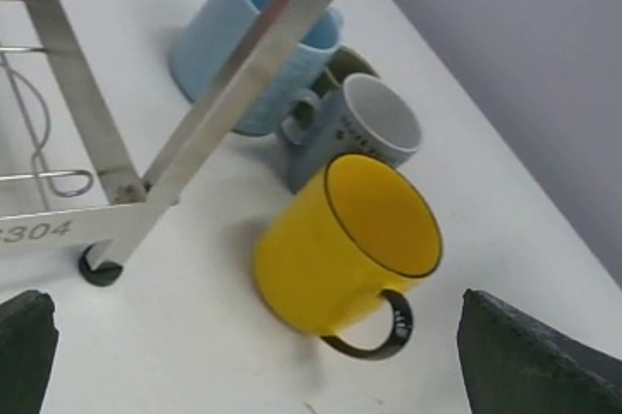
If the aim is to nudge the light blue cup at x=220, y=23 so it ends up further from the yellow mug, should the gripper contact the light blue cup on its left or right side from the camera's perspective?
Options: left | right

right

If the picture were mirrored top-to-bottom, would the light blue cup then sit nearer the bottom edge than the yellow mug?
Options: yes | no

yes

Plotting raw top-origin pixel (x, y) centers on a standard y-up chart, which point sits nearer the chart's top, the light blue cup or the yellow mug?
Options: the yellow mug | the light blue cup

the yellow mug

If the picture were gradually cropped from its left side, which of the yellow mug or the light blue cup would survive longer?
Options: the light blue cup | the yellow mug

the yellow mug

